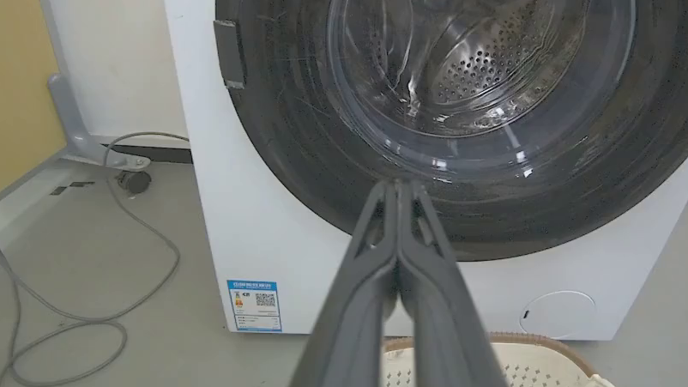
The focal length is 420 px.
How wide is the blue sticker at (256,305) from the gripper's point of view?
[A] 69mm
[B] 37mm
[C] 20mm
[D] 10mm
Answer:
A
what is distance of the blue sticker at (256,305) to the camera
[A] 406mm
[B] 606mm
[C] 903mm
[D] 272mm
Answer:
B
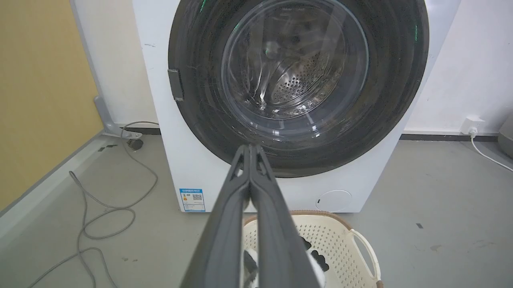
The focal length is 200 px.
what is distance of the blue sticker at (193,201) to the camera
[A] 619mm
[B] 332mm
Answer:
A
